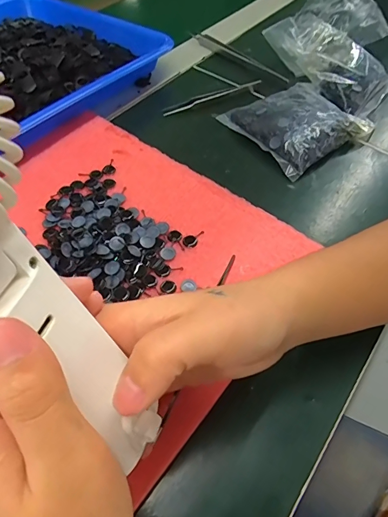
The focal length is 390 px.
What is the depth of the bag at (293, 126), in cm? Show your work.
Opposite edges: (215, 118), (372, 127)
Physical size across the line of sight ~ 15.0 cm
Size in the image = sqrt((372 - 215)**2 + (127 - 118)**2) = 157 px
Distance = focal length * physical size / size in the image = 390 * 15.0 / 157 = 37.3 cm
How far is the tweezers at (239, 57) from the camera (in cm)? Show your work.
Opposite edges: (191, 34), (289, 82)
Physical size across the line of sight ~ 12.6 cm
Size in the image = sqrt((289 - 191)**2 + (82 - 34)**2) = 109 px
Distance = focal length * physical size / size in the image = 390 * 12.6 / 109 = 45.1 cm
